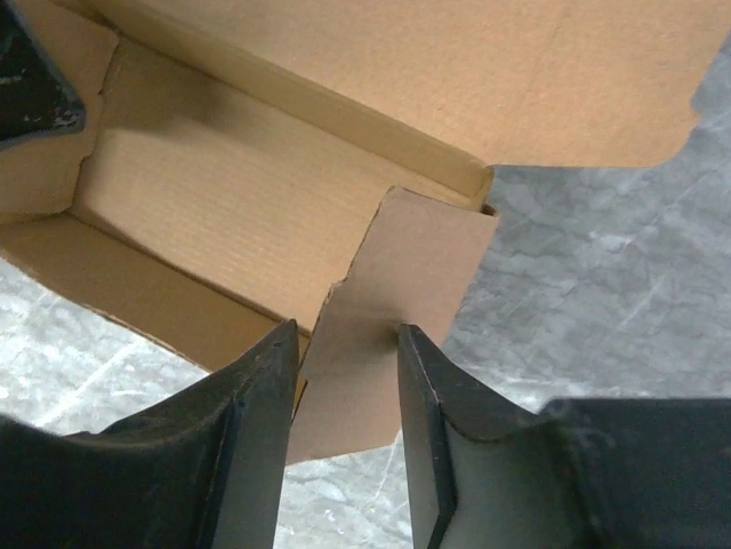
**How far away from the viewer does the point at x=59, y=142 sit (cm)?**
Approximately 21.5 cm.

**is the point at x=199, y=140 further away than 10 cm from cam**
Yep.

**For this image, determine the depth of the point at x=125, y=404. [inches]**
Approximately 9.7 in.

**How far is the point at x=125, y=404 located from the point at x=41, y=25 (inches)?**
Approximately 6.7 in.

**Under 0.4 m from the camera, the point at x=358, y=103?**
Yep.

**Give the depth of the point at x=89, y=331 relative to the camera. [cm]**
Approximately 24.5 cm.

